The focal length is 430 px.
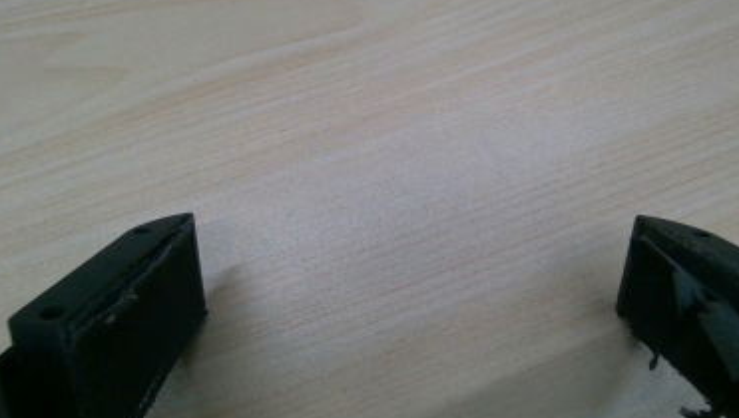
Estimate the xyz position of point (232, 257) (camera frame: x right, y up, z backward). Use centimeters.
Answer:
(-3.4, -1.2, -10.7)

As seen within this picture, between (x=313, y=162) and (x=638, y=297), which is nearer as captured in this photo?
(x=638, y=297)

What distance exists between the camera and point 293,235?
0.109m

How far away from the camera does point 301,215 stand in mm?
111

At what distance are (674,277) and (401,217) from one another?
2.30 inches

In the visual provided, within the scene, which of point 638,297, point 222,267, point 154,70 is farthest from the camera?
point 154,70

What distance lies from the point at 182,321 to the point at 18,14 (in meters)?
0.135

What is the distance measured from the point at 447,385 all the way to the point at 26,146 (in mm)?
130

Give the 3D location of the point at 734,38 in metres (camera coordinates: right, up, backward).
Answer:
(0.114, 0.053, -0.134)

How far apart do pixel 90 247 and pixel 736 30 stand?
0.655ft

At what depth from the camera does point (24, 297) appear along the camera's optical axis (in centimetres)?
10.4

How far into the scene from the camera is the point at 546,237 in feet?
0.351

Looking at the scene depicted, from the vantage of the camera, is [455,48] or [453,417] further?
[455,48]

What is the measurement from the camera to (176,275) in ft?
0.256

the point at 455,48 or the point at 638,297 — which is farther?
the point at 455,48

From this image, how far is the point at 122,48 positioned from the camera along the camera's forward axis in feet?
0.449

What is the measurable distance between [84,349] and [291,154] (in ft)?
0.236

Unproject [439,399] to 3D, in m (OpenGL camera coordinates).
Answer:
(0.015, -0.041, -0.092)

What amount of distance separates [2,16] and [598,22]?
19.6 centimetres

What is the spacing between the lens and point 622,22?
0.138 meters

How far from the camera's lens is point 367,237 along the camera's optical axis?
108 millimetres

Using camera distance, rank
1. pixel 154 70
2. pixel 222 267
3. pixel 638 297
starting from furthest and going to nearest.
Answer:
1. pixel 154 70
2. pixel 222 267
3. pixel 638 297

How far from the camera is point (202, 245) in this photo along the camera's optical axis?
0.356 ft
